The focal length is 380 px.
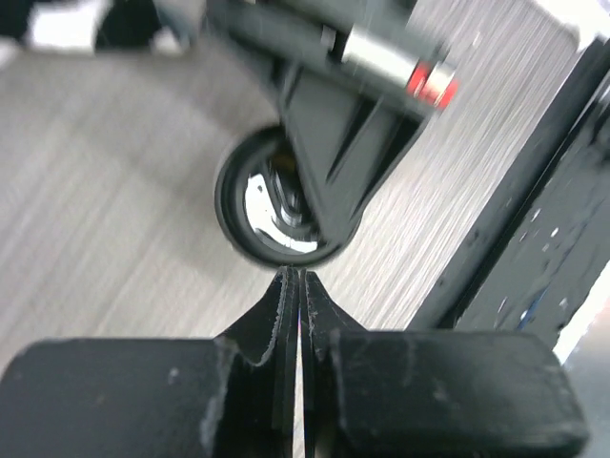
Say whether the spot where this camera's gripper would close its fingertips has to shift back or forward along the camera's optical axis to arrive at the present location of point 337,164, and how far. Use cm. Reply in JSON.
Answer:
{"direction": "forward", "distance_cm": 2.8}

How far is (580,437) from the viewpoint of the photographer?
30mm

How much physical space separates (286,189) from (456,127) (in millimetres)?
211

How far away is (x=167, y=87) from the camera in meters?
0.29

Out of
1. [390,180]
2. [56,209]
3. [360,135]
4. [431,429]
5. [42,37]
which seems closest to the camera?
[431,429]

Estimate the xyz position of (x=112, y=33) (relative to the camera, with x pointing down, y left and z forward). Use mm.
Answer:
(-139, 136, 261)

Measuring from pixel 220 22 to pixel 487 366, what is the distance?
5.54 inches

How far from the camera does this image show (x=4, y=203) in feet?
0.90

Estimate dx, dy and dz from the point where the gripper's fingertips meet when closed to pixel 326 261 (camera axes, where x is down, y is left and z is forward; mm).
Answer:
(0, -15, 67)

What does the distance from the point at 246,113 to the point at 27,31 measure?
0.15 meters

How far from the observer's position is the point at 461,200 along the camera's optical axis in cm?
34.4

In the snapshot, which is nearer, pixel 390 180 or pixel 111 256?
pixel 111 256

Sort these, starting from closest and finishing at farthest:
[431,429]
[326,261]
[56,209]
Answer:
[431,429]
[326,261]
[56,209]

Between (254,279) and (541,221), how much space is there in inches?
11.08

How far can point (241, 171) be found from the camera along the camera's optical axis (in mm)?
199

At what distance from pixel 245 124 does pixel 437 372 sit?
293mm

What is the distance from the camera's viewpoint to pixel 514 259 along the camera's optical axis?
360 millimetres

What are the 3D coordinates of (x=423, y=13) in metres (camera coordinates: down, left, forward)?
(-0.189, -0.103, 0.323)

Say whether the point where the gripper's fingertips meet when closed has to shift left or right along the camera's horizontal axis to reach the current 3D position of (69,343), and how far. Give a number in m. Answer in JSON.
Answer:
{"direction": "left", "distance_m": 0.019}

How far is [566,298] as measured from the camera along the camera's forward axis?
371 millimetres

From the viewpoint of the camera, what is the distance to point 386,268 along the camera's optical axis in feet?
1.10

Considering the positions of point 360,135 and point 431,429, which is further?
point 360,135

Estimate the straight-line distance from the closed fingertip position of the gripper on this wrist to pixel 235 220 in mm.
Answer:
67

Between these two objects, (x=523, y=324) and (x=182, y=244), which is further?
(x=523, y=324)

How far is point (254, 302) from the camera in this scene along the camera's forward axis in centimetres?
31.5

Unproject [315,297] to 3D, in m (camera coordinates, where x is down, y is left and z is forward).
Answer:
(0.019, -0.003, 0.109)

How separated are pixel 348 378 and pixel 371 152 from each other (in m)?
0.15
